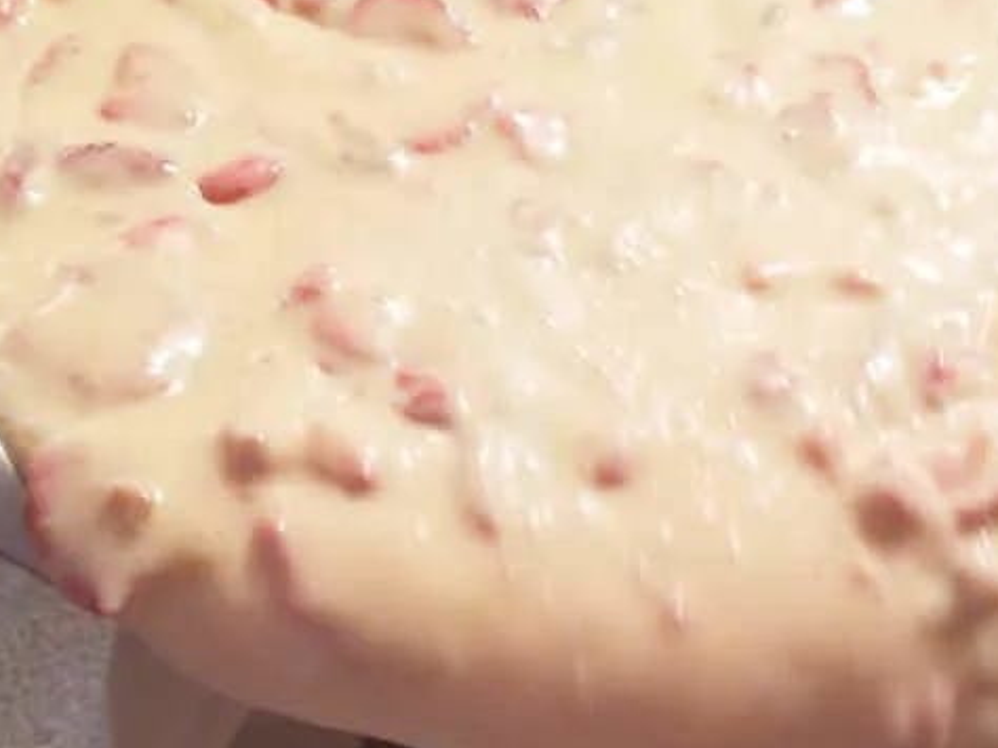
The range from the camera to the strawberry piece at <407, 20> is 367 millimeters.
